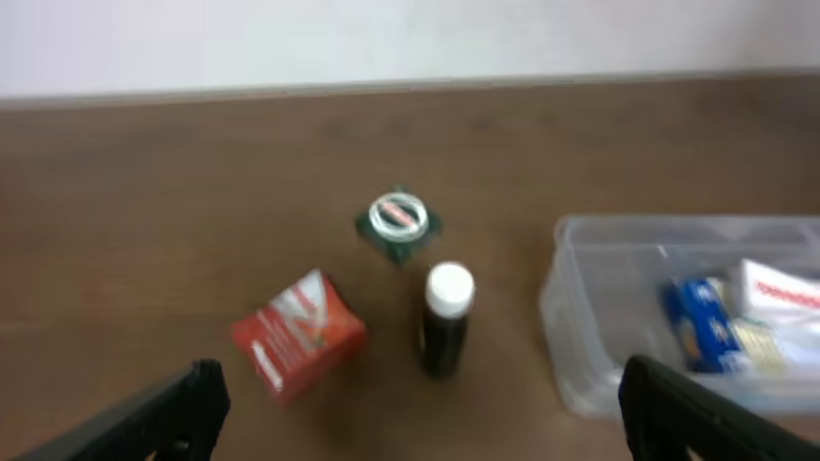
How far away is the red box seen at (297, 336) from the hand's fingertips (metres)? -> 0.25
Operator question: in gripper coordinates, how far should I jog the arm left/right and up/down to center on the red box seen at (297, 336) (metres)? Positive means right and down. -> -0.09, 0.14
